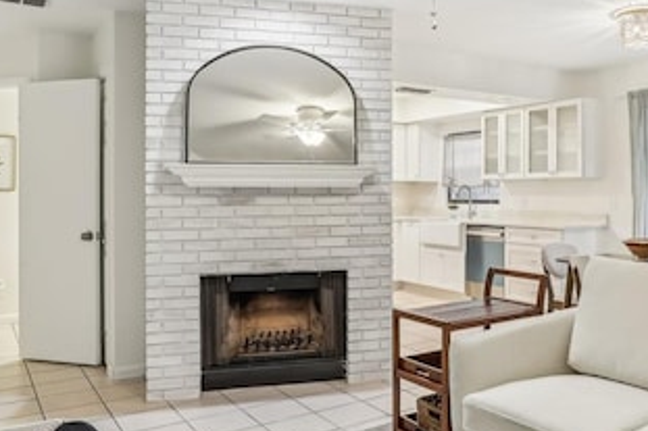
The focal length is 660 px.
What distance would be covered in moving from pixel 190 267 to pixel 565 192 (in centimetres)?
402

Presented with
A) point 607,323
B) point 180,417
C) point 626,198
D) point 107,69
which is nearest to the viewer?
point 607,323

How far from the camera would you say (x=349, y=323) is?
4393 mm

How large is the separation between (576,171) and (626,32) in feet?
7.32

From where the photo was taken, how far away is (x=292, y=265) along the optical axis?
14.3 feet

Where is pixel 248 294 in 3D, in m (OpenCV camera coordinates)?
(-0.46, 0.51, 4.44)

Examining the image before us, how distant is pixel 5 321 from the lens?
272 inches

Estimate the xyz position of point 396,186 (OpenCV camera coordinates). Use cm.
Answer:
(101, -40, 898)

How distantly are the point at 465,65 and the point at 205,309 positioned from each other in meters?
3.13

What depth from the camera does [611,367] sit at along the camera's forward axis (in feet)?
8.23

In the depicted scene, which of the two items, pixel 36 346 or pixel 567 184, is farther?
pixel 567 184

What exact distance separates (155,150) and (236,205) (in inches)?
22.2

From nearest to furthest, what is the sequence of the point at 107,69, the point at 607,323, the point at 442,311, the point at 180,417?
the point at 607,323 < the point at 442,311 < the point at 180,417 < the point at 107,69

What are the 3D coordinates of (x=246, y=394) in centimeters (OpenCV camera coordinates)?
(-44, 109, 422)

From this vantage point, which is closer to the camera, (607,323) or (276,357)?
(607,323)

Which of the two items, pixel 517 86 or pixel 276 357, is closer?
pixel 276 357

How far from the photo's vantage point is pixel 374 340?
14.5ft

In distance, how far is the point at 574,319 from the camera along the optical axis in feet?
9.18

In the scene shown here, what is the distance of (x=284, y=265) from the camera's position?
14.3ft

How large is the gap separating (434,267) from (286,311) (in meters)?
3.62

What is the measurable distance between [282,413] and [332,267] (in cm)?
100

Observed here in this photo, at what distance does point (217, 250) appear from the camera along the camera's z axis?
4296 millimetres

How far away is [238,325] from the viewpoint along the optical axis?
4.43 meters
